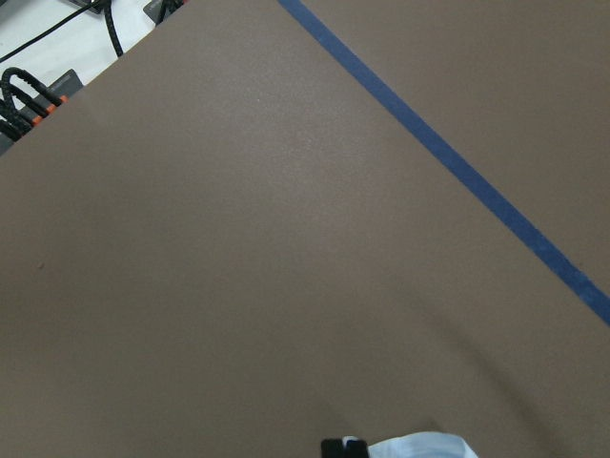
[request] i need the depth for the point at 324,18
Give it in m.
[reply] ~0.266 meters
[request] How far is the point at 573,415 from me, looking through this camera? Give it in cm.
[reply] ~19.9 centimeters
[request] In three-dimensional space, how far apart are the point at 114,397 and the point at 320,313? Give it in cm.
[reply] ~11.7 centimeters
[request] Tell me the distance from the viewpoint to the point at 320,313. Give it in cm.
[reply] ~22.5 centimeters
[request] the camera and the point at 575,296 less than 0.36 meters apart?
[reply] yes
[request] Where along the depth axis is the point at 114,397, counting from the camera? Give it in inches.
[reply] ~9.1 inches
